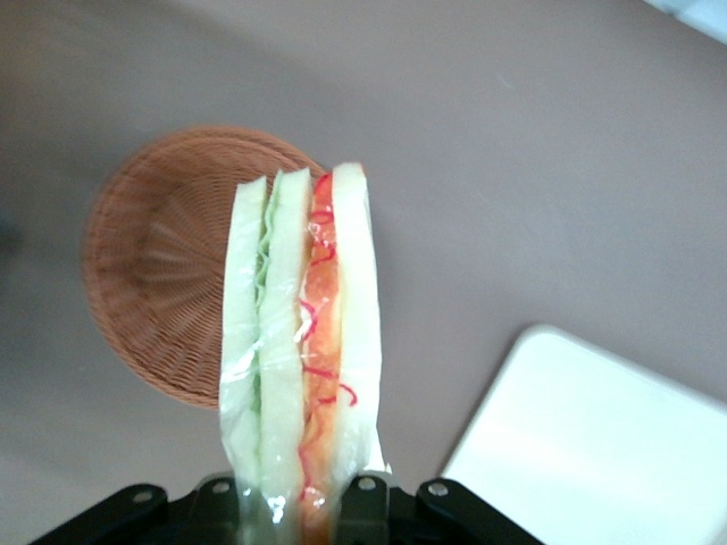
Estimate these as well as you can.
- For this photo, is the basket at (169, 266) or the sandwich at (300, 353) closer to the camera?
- The sandwich
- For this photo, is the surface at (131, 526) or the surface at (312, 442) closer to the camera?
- The surface at (131, 526)
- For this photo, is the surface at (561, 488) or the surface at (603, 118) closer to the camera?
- The surface at (603, 118)
